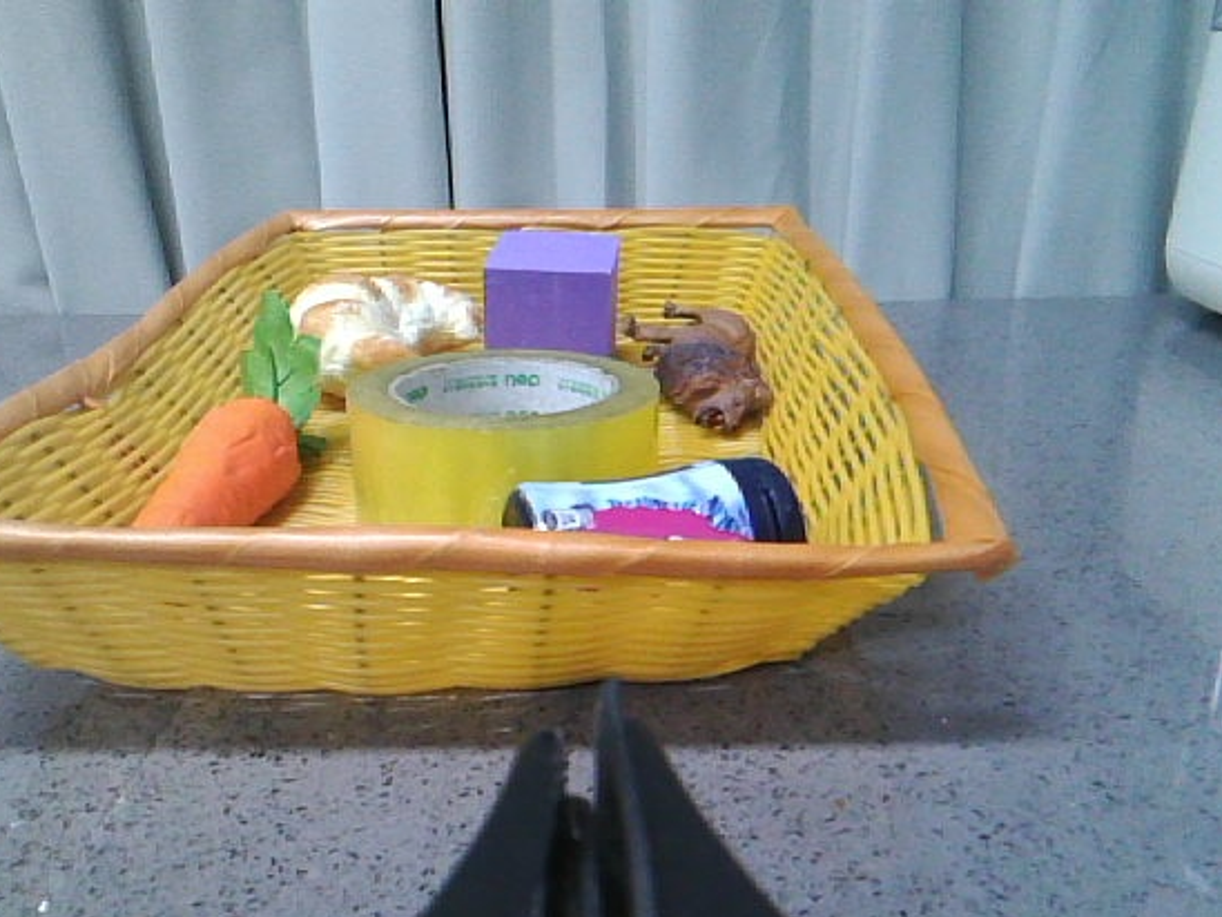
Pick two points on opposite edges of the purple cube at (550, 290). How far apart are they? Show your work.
True span ≈ 6.1 cm
Edges: (486, 286), (617, 295)
Span in pixels = √((617 − 486)² + (295 − 286)²) = 131 px
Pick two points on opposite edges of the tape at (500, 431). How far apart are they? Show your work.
True span ≈ 10.4 cm
Edges: (351, 438), (658, 438)
Span in pixels = 658 − 351 = 307 px
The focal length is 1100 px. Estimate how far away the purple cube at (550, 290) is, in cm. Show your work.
Distance from the camera = focal length × true span / span in pixels = 1100 × 6.1 / 131 = 51.2 cm
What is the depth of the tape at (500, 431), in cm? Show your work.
Distance from the camera = focal length × true span / span in pixels = 1100 × 10.4 / 307 = 37.3 cm
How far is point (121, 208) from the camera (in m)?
0.739
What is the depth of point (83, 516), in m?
0.356
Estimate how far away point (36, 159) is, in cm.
72.3
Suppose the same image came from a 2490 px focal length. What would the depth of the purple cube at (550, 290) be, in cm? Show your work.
Distance from the camera = focal length × true span / span in pixels = 2490 × 6.1 / 131 = 115.9 cm
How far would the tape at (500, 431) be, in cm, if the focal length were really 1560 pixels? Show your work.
Distance from the camera = focal length × true span / span in pixels = 1560 × 10.4 / 307 = 52.8 cm
